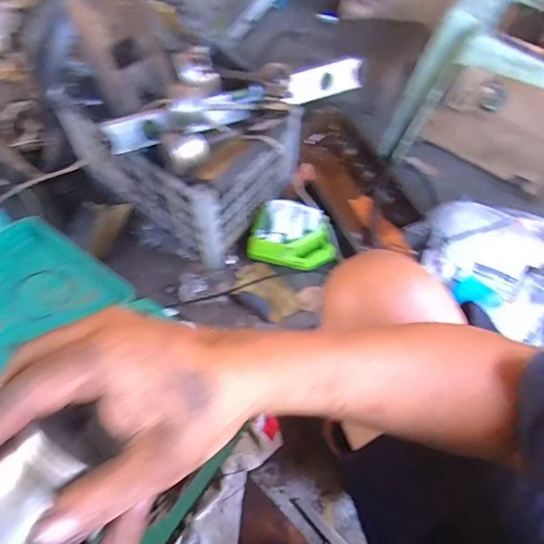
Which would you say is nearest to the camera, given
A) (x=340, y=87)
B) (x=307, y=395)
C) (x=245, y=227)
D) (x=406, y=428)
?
(x=307, y=395)

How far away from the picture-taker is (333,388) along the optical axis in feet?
0.769

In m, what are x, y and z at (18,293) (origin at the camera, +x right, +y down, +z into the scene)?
(-0.335, 0.028, 0.550)

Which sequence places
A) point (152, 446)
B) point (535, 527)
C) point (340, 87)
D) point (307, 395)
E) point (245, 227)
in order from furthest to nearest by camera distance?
point (245, 227) → point (340, 87) → point (535, 527) → point (307, 395) → point (152, 446)

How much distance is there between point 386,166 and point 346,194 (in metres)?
0.140

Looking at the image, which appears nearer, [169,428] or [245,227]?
[169,428]

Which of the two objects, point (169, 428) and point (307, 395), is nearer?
point (169, 428)

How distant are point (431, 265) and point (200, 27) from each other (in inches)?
27.38

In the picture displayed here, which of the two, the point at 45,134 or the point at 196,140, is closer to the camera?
the point at 196,140

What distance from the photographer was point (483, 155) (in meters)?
1.290

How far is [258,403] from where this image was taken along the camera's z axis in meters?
0.218

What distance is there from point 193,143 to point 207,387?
558 millimetres

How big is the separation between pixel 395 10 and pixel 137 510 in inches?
50.14

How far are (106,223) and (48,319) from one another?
1.486 ft

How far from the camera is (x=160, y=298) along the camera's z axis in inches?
34.57

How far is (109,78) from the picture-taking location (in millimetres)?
748

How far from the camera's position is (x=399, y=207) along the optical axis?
0.936 metres

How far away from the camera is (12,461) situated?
0.193 meters

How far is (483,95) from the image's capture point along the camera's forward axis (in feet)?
3.739

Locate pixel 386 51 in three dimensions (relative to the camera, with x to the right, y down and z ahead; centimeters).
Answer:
(28.2, -54.5, 103.2)

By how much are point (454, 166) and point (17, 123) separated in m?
1.092

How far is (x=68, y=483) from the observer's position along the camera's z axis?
0.622 ft

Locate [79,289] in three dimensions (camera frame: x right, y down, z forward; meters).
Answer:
(-0.258, 0.024, 0.559)
